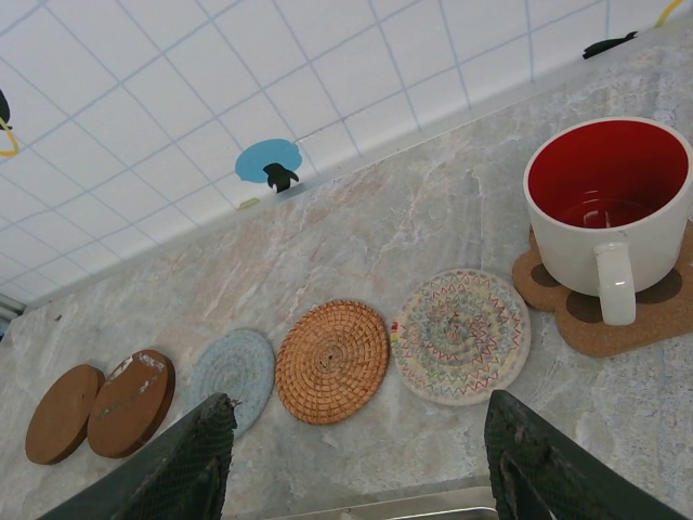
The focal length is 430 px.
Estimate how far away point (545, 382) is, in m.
0.27
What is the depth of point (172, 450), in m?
0.07
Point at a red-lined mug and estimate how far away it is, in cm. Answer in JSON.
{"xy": [606, 207], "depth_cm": 30.0}
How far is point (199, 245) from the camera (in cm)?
55.3
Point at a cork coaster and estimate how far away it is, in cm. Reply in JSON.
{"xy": [661, 314], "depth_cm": 25.6}
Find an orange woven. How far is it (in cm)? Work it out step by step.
Position in the image: (332, 361)
Edge pixels: (298, 419), (366, 304)
Span in pixels = sqrt((366 - 298)^2 + (419 - 304)^2) = 134 px
True span ≈ 10.8 cm
Distance = focal length * true span / span in pixels = 430 * 10.8 / 134 = 34.7 cm
